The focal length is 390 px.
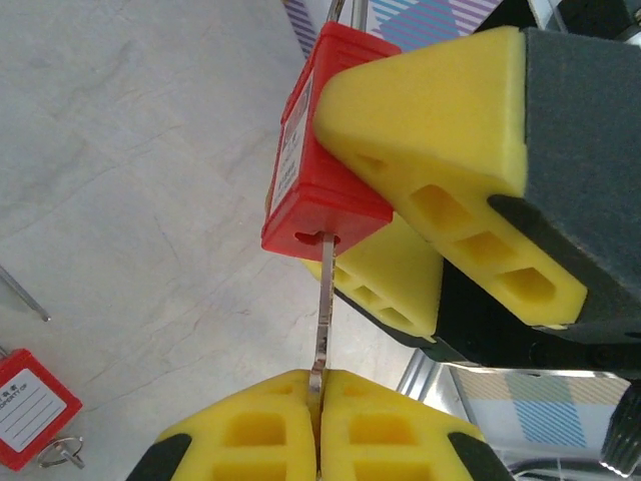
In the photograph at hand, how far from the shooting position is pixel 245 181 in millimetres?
372

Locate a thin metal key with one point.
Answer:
(323, 317)

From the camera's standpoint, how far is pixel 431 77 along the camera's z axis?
0.07 metres

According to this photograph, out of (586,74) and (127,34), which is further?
(127,34)

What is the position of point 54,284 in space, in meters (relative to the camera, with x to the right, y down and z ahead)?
(-0.156, 0.025, 0.233)

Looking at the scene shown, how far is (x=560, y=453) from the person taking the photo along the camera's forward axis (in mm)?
644

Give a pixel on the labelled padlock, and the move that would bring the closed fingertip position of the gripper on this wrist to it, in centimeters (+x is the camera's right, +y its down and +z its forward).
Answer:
[30, 411], offset (-14.4, 5.0, 10.4)

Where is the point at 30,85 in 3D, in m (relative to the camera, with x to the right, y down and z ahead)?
(-0.178, -0.097, 0.243)

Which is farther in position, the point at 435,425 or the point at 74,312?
the point at 74,312

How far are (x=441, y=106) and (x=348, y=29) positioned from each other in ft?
0.12

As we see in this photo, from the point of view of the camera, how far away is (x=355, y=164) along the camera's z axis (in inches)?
2.91

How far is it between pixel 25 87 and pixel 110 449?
0.23m

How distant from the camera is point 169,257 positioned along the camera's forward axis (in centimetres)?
29.6

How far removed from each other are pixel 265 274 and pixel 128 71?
0.20m

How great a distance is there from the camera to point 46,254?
9.17 inches

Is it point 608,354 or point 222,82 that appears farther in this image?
point 222,82

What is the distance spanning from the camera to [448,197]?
75mm

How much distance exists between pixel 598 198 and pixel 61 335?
0.872 ft

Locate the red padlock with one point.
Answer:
(321,150)

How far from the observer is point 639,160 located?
6.7 cm
